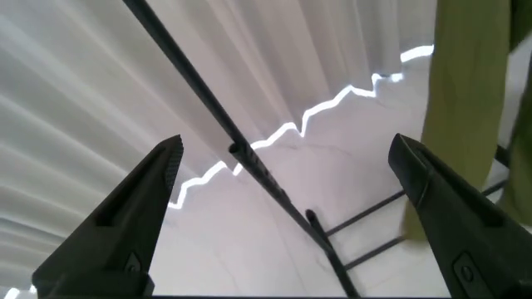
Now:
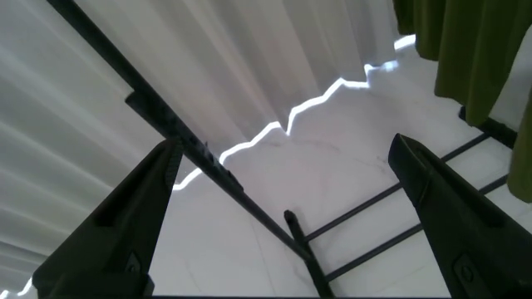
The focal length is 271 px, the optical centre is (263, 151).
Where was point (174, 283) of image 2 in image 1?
[205, 271]
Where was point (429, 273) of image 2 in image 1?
[430, 263]
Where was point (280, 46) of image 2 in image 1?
[301, 58]
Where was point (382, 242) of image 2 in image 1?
[392, 238]
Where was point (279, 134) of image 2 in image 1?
[294, 135]
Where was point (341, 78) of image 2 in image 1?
[350, 85]
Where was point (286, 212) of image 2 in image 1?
[307, 211]
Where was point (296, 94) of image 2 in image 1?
[310, 99]
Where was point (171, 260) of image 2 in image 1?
[200, 251]
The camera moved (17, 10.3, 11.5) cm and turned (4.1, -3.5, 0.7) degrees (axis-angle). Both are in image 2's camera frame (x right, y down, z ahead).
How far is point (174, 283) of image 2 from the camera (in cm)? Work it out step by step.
In image 1: (205, 271)
Lens distortion: small
Without the rotation = (205, 271) rotated by (-4.1, 3.5, -0.7) degrees = (222, 294)
Disparity in x = 222 − 174 = 48 px
Pixels from centre = 222 − 263 = -41 px
Depth = (focal length × move right − pixels from centre × move ahead) ÷ disparity = (271 × 17 − (-41) × 11.5) ÷ 48 = (4607 − (-471.5)) ÷ 48 = 5078.5 ÷ 48 = 105.8 cm
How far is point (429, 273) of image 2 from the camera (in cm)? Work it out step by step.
In image 1: (430, 263)
Lens distortion: small
Without the rotation = (430, 263) rotated by (-4.1, 3.5, -0.7) degrees = (462, 289)
Disparity in x = 462 − 429 = 33 px
Pixels from centre = 462 − 263 = 199 px
Depth = (focal length × move right − pixels from centre × move ahead) ÷ disparity = (271 × 17 − 199 × 11.5) ÷ 33 = (4607 − 2288.5) ÷ 33 = 2318.5 ÷ 33 = 70.3 cm
